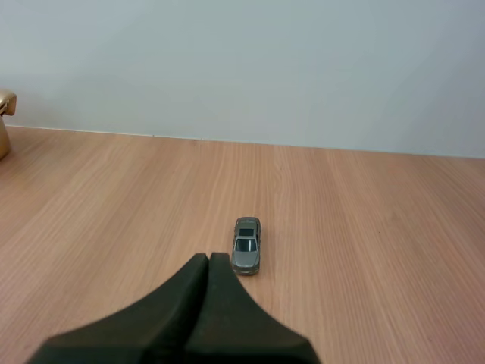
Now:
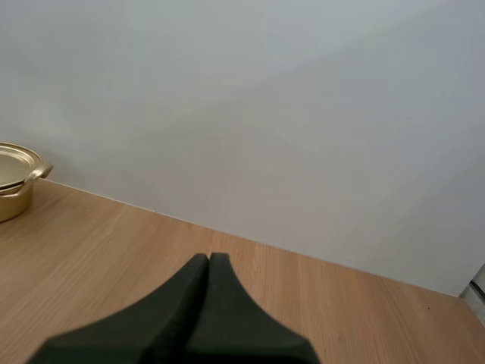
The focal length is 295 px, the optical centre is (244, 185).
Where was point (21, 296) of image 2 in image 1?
[11, 234]
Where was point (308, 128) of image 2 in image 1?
out of view
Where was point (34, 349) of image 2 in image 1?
[34, 281]
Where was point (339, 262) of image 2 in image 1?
[374, 149]
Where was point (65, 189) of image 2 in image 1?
[47, 132]
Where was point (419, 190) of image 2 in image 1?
[468, 26]
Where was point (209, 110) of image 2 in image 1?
out of view
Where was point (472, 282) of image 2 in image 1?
out of view
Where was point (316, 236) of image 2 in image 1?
[342, 121]
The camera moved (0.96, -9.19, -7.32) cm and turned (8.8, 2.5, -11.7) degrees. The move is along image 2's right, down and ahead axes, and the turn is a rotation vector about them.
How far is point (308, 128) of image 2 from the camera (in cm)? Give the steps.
Match in image 1: out of view, so can't triangulate
Depth ≈ 46.2 cm
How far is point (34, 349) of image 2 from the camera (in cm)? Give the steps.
Match in image 1: (34, 281)
Lens distortion: small
Corrected for the turn = (34, 281) rotated by (-8.8, -2.5, 11.7) degrees = (-20, 287)
Disparity in y = 287 - 349 = -62 px
Pixels from centre = 287 - 185 = 102 px
Depth = (focal length · move down - pixels from centre · move ahead) / disparity = (295 · (-9.19) - 102 · (-7.32)) / (-62) = (-2711.05 - (-746.64)) / (-62) = -1964.41 / (-62) = 31.7 cm
